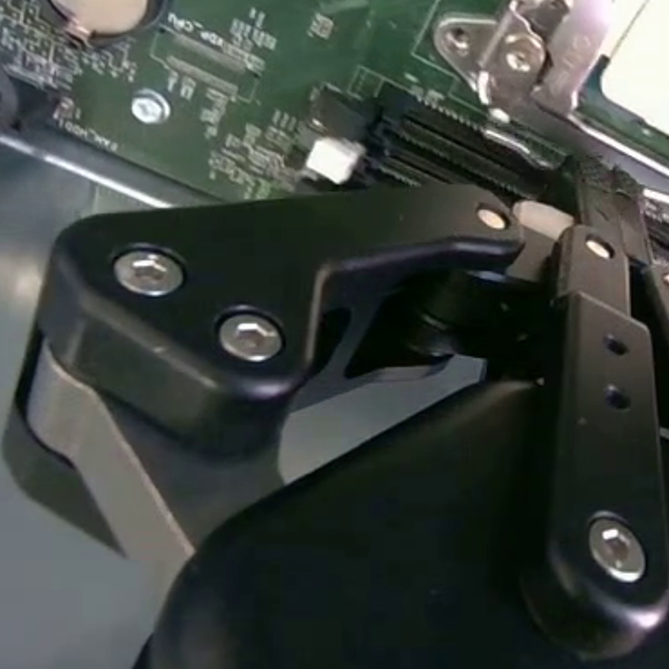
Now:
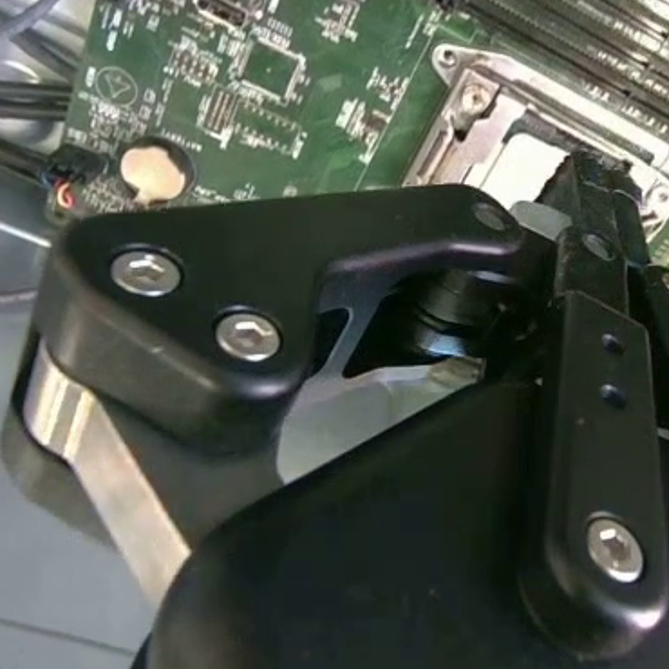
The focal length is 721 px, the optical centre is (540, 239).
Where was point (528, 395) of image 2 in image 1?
on the gripper
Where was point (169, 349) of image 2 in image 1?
on the gripper
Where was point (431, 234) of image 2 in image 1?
on the gripper
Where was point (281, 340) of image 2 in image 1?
on the gripper
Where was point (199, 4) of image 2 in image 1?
out of view
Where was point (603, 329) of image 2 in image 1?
on the gripper
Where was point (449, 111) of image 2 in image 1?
out of view
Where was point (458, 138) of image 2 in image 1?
out of view
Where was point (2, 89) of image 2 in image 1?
out of view
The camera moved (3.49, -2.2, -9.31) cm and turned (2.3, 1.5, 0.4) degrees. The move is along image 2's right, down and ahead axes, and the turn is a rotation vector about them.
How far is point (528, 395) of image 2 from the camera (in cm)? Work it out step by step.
Same point in image 1: it moves with the camera, so can't triangulate
Depth by eye ≈ 8.7 cm
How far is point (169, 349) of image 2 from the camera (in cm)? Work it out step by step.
Same point in image 1: it moves with the camera, so can't triangulate
Depth by eye ≈ 6.5 cm
